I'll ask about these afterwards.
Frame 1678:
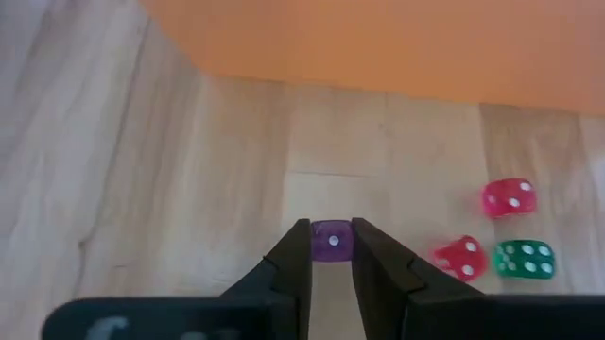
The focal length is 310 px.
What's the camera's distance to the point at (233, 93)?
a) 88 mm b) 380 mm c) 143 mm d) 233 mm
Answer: c
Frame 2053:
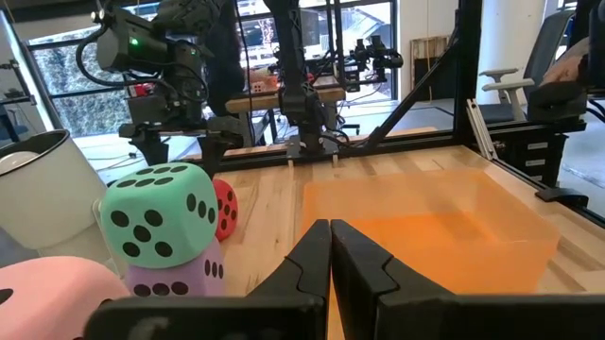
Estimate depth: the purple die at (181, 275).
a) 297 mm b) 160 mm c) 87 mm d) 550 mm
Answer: a
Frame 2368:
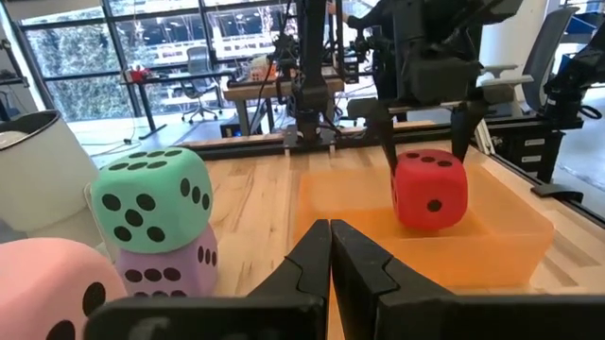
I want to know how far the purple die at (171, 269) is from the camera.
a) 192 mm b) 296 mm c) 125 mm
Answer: b
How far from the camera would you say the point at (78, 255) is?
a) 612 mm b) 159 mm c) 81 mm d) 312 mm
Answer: b
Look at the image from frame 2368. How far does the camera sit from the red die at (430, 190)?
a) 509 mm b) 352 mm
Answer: b
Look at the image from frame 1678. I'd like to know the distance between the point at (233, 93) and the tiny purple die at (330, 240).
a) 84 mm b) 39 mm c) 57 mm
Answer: a
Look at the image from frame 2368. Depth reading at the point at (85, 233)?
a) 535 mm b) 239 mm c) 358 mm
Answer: c
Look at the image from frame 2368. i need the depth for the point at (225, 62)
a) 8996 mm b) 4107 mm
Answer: b
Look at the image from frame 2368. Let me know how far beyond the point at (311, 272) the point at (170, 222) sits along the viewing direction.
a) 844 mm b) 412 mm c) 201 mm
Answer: c
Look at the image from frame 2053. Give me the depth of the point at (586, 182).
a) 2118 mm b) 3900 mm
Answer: a
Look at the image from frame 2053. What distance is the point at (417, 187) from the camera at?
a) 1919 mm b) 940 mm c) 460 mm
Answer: c
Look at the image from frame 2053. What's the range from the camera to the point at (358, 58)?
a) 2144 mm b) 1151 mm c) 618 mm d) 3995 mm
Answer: a
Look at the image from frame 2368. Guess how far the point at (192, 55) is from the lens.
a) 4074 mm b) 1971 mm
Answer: a
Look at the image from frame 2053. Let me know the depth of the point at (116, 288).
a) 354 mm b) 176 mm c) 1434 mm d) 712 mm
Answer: b
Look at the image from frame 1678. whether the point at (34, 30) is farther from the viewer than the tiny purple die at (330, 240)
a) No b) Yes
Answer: b
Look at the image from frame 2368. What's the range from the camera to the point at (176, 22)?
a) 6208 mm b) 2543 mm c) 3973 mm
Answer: c
